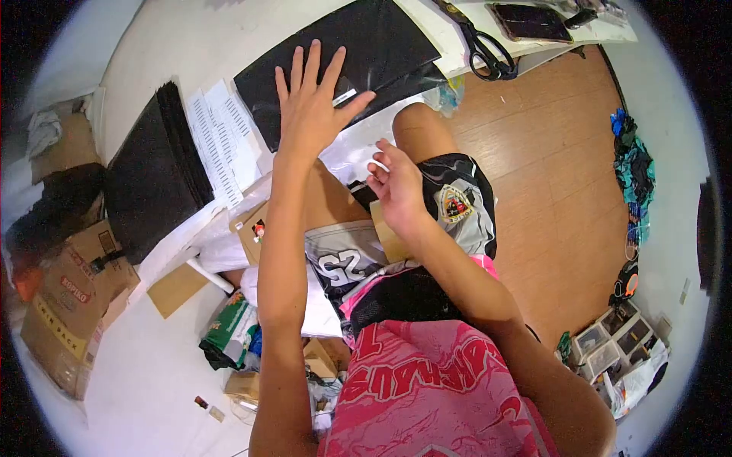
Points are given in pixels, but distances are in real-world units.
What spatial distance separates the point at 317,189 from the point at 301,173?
16.1cm

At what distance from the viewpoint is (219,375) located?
112.0 centimetres

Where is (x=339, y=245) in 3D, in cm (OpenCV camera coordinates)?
(-3.4, 1.7, 43.9)

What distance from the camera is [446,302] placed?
1.073 feet

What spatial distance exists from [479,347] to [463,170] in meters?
0.289

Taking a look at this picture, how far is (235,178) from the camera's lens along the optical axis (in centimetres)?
35.6

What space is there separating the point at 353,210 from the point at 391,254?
11.9 cm

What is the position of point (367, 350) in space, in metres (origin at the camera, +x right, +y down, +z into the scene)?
(0.013, 0.147, 0.276)

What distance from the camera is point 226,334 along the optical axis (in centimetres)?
114.2

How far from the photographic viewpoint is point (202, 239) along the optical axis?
1.248m

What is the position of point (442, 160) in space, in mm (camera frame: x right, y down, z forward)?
(142, -128, 360)

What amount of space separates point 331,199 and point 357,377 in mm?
316

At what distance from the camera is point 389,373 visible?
0.781 ft

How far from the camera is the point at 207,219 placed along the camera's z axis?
39.8 cm

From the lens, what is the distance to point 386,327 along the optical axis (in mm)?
326

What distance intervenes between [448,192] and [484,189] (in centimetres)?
9.8

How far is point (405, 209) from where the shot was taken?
28.9 cm
